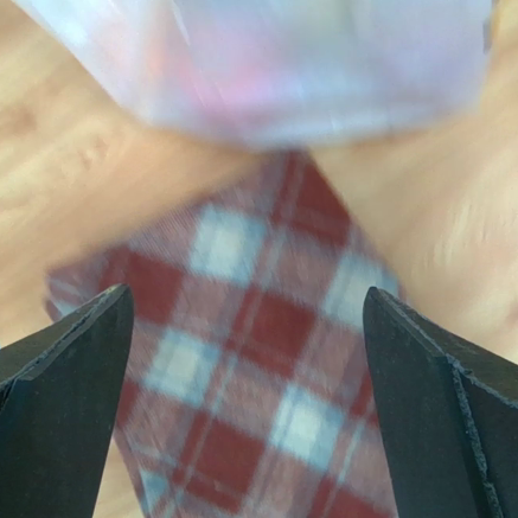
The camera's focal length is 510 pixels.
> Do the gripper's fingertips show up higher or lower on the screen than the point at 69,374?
Higher
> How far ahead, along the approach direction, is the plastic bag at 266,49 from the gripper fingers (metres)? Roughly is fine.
Roughly 0.17 metres
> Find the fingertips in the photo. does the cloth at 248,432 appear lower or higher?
Lower
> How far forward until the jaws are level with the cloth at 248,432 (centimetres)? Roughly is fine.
Roughly 3 centimetres
